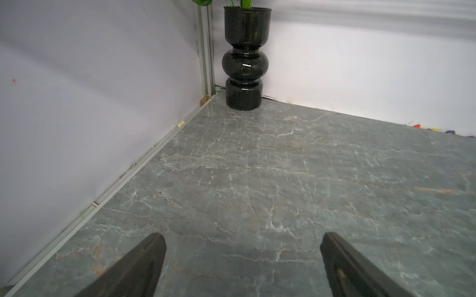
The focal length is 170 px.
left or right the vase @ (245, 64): right
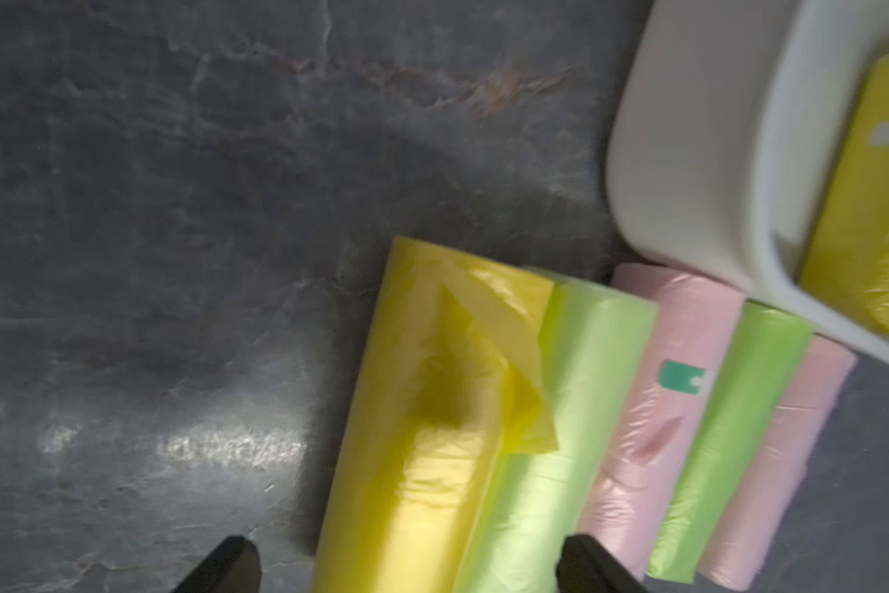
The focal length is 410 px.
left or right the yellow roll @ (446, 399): right
